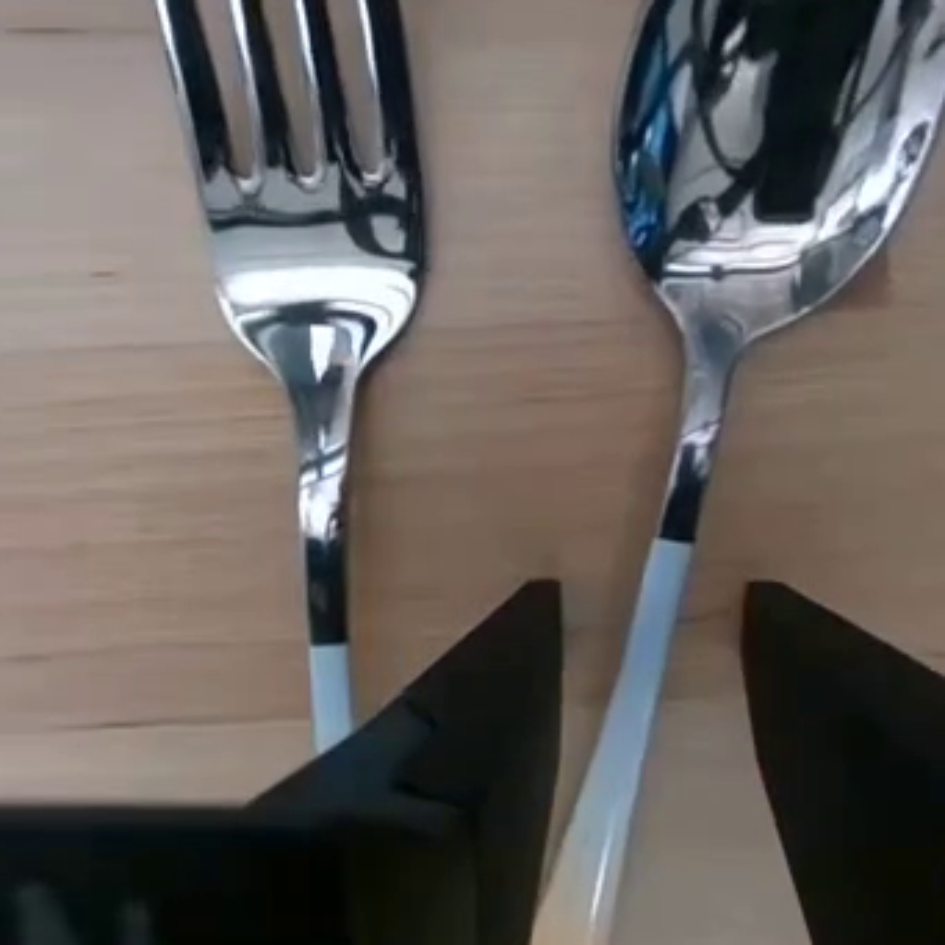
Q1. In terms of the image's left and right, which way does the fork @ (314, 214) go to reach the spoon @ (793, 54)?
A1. right

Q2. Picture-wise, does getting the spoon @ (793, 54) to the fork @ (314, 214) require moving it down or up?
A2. down

